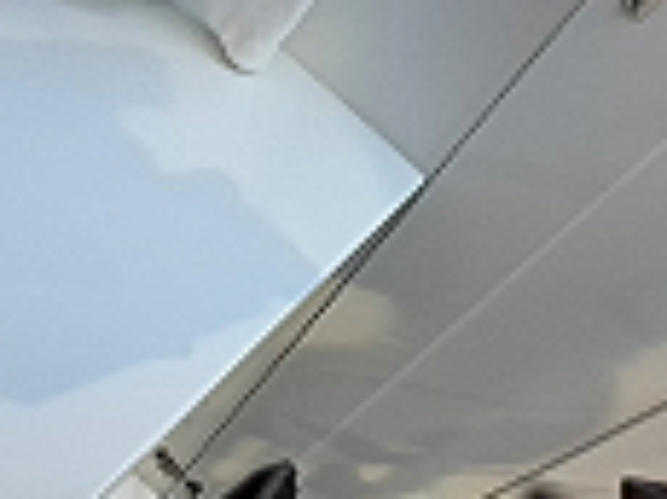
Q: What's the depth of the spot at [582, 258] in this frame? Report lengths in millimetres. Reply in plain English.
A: The spot at [582, 258] is at a depth of 403 mm.
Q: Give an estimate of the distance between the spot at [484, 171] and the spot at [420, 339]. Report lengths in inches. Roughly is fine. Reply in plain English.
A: distance from the spot at [484, 171] to the spot at [420, 339] is roughly 7 in
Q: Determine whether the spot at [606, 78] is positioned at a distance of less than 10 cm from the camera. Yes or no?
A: no
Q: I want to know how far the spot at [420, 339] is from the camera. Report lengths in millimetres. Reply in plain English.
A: The distance between the lens and the spot at [420, 339] is 497 mm.
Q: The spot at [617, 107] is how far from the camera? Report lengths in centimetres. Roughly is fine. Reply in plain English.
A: The spot at [617, 107] lies at roughly 35 cm from the camera.
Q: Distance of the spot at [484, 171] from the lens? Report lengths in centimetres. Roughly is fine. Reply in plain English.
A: The spot at [484, 171] appears at a camera distance of 41 cm.
